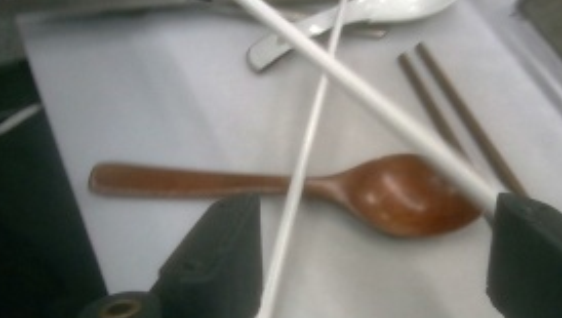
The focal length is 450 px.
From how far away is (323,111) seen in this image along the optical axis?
0.235m

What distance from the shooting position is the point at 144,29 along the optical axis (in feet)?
0.856

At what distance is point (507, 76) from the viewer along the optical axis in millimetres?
240

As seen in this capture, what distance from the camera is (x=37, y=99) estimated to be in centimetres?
37.1

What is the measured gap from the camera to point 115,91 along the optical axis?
0.799ft

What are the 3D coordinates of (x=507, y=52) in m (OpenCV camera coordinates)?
(0.131, -0.062, 0.247)

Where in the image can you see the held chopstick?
(374,97)

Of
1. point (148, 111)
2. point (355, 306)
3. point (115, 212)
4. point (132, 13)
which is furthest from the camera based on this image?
point (132, 13)

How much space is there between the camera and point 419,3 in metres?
0.249

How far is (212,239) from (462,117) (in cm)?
18.6

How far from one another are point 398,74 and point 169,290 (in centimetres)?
20.3

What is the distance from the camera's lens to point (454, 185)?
0.190 metres

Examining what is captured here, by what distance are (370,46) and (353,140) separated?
0.061 m

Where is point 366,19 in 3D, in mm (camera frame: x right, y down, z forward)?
(47, -76, 245)

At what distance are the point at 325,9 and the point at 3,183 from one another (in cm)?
21.5

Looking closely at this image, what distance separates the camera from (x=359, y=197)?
0.197 m

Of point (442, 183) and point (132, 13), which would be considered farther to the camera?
point (132, 13)

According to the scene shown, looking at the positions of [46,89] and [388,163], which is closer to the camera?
[388,163]
